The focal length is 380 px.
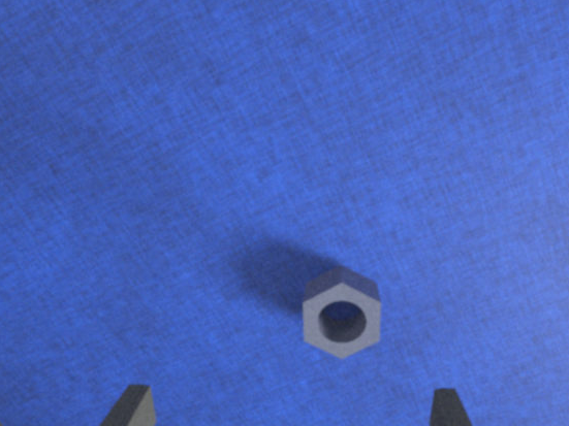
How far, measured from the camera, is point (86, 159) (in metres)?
0.203

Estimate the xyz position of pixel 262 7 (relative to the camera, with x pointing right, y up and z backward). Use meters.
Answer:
(-0.008, 0.089, -0.169)

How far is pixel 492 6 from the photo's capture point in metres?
0.155

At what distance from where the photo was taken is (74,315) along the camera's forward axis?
0.234 meters

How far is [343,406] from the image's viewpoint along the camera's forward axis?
0.763ft

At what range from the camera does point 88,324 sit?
0.770ft

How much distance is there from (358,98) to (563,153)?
10.3 cm

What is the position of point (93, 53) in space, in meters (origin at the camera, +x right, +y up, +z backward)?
(-0.084, 0.072, -0.186)

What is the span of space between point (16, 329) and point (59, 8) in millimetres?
175

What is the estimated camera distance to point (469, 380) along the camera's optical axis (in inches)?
8.49

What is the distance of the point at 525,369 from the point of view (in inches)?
8.22

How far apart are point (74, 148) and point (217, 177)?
0.069 meters

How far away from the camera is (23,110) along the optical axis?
19.9 centimetres

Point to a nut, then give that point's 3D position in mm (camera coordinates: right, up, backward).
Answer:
[342,330], at (32, -63, -204)
